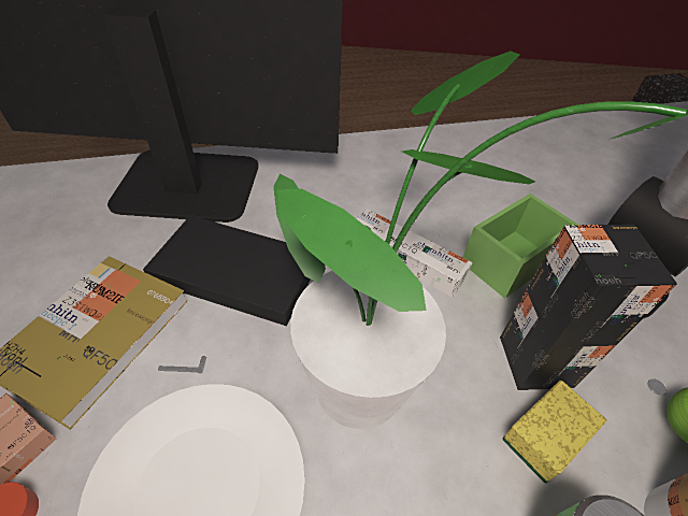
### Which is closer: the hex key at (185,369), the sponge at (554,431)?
The sponge.

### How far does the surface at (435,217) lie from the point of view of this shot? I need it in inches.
28.0 inches.

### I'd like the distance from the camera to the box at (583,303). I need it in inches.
15.1 inches.

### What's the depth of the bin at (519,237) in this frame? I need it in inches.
26.9 inches.

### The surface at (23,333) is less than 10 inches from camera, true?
No.

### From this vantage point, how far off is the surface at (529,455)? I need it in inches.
17.5 inches.

